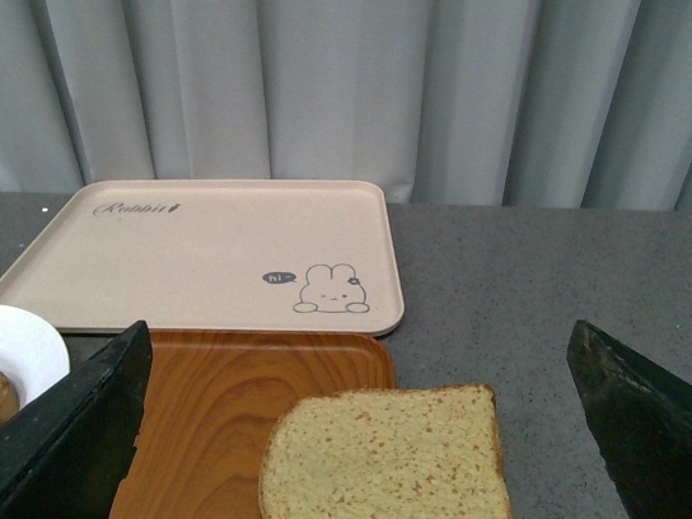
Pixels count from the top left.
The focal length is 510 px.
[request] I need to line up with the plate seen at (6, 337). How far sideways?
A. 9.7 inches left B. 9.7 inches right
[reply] A.
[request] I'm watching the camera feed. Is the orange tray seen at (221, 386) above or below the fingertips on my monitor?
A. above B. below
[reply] B.
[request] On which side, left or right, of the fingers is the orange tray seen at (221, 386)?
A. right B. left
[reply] B.
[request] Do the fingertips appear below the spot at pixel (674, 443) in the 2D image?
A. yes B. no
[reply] B.
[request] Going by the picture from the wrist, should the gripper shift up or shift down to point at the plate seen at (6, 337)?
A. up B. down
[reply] B.
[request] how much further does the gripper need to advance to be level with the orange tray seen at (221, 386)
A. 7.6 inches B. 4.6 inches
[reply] A.
